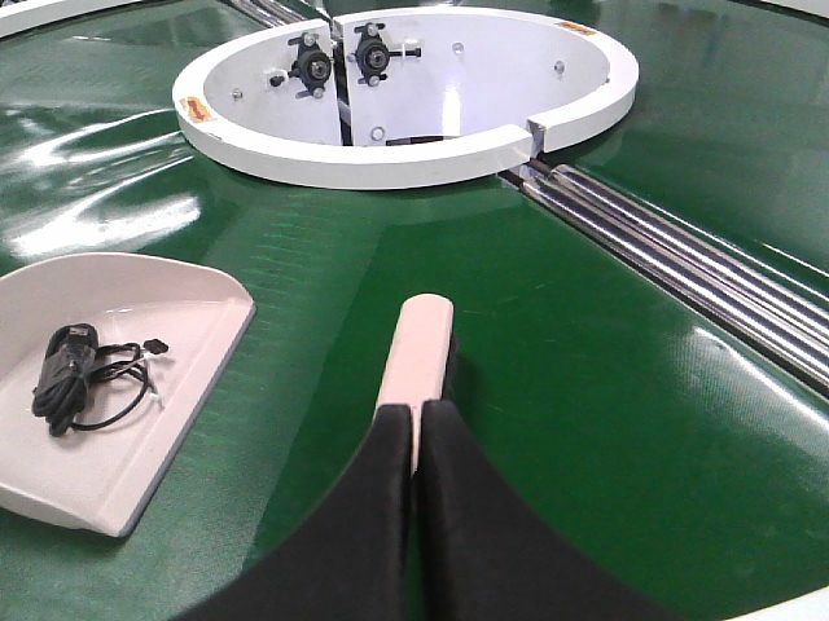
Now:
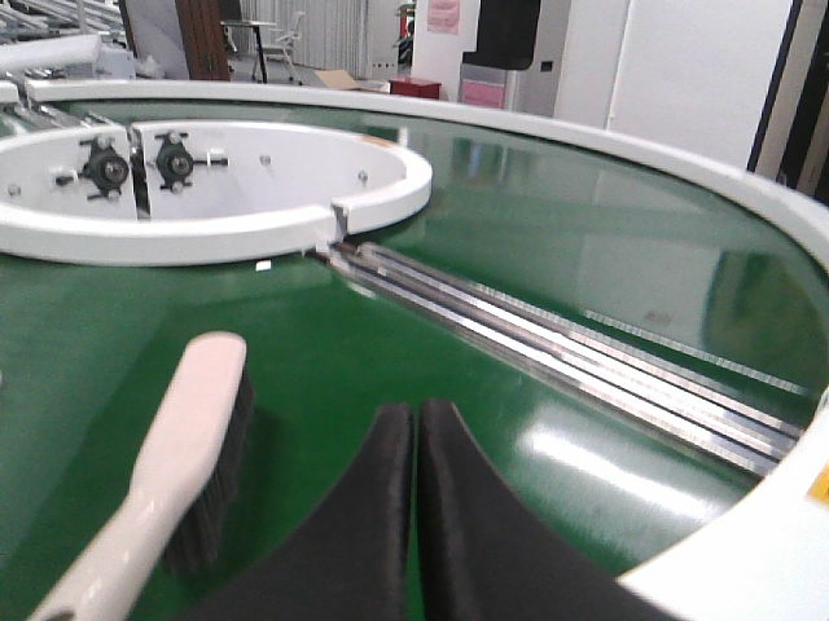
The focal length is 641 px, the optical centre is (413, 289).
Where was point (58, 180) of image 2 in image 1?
[272, 80]
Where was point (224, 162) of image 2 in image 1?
[418, 52]
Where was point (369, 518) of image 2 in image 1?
on the gripper
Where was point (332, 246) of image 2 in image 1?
[526, 166]
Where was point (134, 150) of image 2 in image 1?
[335, 43]
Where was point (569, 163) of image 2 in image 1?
[805, 43]
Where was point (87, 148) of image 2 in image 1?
[295, 46]
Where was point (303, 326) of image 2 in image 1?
[498, 265]
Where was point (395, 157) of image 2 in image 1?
[597, 48]
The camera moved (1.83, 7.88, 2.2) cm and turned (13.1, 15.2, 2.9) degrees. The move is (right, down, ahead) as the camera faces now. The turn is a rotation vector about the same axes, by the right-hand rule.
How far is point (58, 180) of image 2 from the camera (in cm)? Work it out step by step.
Match in image 1: (272, 80)
Lens distortion: small
With the camera's turn undone = (272, 80) rotated by (-13.1, -15.2, -2.9) degrees = (82, 234)
Disparity in y = 234 - 180 = 54 px
Pixels from centre = 234 - 289 = -55 px
Depth = (focal length * move down - pixels from centre * move ahead) / disparity = (641 * 7.88 - (-55) * 2.2) / 54 = (5051.08 - (-121)) / 54 = 5172.08 / 54 = 95.8 cm
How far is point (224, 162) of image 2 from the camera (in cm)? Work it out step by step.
Match in image 1: (418, 52)
Lens distortion: small
With the camera's turn undone = (418, 52) rotated by (-13.1, -15.2, -2.9) degrees = (240, 208)
Disparity in y = 208 - 162 = 46 px
Pixels from centre = 208 - 289 = -81 px
Depth = (focal length * move down - pixels from centre * move ahead) / disparity = (641 * 7.88 - (-81) * 2.2) / 46 = (5051.08 - (-178.2)) / 46 = 5229.28 / 46 = 113.7 cm
